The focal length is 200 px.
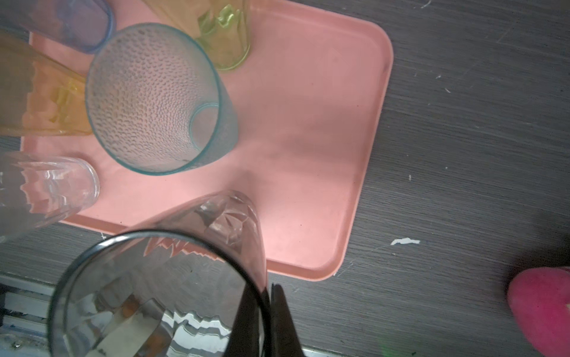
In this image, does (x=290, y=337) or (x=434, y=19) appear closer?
(x=290, y=337)

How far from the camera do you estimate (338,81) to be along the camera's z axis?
8.72 inches

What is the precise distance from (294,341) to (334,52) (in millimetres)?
245

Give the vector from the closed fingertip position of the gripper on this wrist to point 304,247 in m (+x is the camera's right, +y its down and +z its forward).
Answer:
(0.039, 0.026, 0.145)

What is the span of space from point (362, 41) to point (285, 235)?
0.221 meters

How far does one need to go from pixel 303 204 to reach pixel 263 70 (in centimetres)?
14.9

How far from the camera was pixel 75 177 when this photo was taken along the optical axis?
0.692ft

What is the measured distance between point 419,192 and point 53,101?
14.54 inches

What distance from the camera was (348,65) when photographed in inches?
8.65

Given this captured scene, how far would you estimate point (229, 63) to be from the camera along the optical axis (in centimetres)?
20.8

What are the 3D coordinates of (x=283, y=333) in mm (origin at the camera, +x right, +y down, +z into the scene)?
(3, 45, 63)

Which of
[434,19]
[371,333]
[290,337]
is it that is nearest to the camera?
[290,337]

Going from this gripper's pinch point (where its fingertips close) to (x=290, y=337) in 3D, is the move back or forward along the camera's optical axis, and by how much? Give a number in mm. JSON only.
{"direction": "back", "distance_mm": 33}

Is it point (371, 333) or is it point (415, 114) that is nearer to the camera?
point (415, 114)

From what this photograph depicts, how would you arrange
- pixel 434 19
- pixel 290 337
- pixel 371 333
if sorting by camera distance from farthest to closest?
1. pixel 371 333
2. pixel 434 19
3. pixel 290 337

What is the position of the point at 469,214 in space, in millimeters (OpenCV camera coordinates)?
(233, 38, 235)

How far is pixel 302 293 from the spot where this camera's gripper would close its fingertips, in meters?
0.178

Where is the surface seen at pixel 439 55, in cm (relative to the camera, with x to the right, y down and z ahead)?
(18.5, -12.9, 22.0)

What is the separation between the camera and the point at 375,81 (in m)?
0.220

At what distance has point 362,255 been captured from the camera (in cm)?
24.2

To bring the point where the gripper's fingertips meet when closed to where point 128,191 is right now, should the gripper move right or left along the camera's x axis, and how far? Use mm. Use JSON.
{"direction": "left", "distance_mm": 171}

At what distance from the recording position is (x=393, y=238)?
240 millimetres

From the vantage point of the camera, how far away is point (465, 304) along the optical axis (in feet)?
0.805

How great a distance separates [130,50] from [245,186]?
15.0 centimetres

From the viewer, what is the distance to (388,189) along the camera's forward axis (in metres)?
0.235

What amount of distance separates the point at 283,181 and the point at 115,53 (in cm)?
17.2
